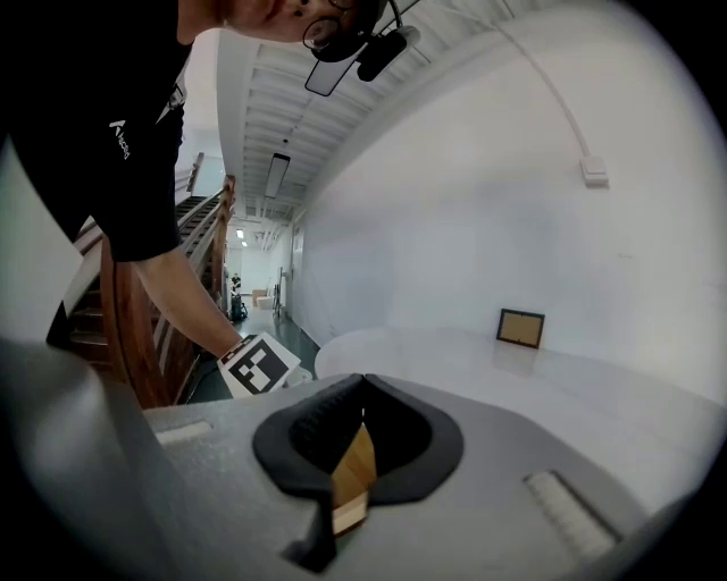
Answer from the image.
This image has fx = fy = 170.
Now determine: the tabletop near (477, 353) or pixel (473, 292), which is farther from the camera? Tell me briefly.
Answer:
Pixel (473, 292), it's more distant.
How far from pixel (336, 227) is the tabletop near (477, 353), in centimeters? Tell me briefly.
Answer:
It comes to 174.5 centimeters.
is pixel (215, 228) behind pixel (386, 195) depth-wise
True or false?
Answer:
True.
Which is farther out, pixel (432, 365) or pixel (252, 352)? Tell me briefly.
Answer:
Pixel (432, 365).
